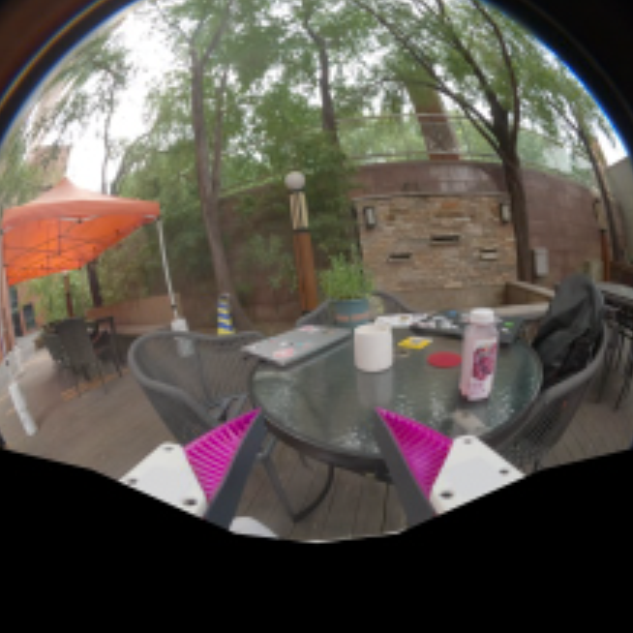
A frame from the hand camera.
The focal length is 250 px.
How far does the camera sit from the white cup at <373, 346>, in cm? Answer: 56.8 centimetres.
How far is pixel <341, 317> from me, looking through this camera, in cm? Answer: 93.1 centimetres.
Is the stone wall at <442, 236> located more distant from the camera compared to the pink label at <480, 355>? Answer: Yes.
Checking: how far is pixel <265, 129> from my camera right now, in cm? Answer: 285.3 centimetres.
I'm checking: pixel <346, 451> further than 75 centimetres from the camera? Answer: No.
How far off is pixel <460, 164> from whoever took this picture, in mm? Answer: 2791 millimetres.
